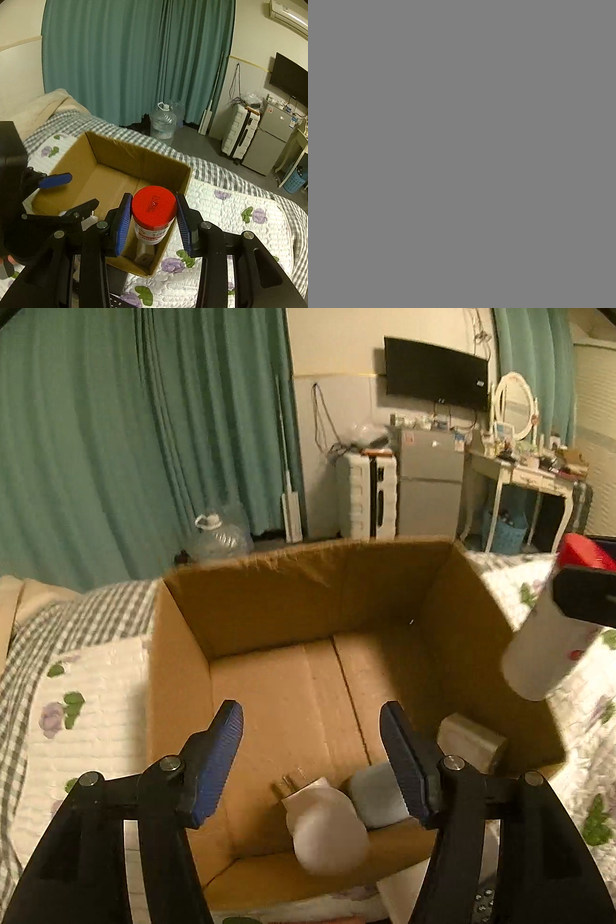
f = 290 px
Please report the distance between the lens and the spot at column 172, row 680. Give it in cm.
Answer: Roughly 15.5 centimetres.
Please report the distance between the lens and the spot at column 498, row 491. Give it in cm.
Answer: Roughly 132.5 centimetres.
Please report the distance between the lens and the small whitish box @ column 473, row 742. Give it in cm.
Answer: Roughly 16.7 centimetres.
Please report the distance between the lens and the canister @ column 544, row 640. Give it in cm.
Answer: Roughly 8.8 centimetres.
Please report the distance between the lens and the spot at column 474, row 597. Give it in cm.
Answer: Roughly 18.9 centimetres.
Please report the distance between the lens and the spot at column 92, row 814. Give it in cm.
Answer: Roughly 4.5 centimetres.
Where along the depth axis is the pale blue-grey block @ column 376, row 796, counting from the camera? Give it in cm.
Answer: Looks like 16.7 centimetres.
